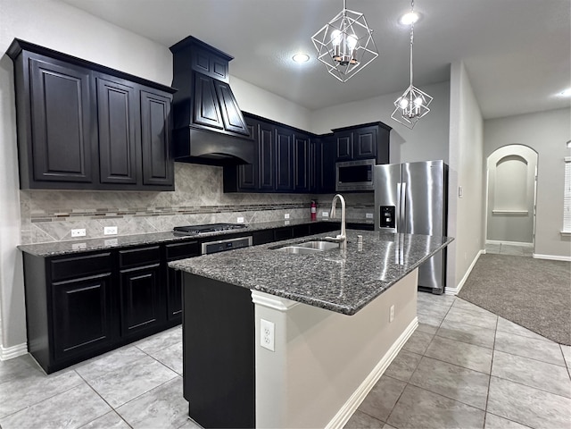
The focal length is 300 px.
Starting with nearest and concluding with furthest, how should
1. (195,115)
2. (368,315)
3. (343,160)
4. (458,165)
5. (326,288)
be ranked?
(326,288) < (368,315) < (195,115) < (458,165) < (343,160)

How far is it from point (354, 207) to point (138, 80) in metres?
3.78

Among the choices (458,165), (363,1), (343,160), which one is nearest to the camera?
(363,1)

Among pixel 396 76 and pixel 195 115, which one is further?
pixel 396 76

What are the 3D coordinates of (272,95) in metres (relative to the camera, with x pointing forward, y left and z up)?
(5.01, 0.21, 1.96)

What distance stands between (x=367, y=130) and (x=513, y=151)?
216 inches

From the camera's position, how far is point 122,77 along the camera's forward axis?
2748 millimetres

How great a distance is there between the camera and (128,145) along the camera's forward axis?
2.81 meters

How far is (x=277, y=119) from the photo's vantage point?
5.14 metres

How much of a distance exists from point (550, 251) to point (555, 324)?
410cm

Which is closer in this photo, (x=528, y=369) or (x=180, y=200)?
(x=528, y=369)

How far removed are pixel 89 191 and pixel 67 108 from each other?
0.75 metres

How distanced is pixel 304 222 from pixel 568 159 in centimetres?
537

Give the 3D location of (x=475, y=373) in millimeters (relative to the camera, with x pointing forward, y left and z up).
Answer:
(2232, -1395, -1160)

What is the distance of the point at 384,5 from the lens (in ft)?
8.79

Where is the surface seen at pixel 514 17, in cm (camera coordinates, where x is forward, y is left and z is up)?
(287, -215, 185)

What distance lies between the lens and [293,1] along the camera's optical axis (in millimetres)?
2648

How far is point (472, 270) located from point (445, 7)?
4253mm

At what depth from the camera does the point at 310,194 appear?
18.9 ft

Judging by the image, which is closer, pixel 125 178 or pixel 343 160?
pixel 125 178

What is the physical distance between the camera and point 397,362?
2.38 m

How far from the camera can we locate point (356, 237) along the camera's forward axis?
2750 millimetres

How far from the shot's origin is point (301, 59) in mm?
3744
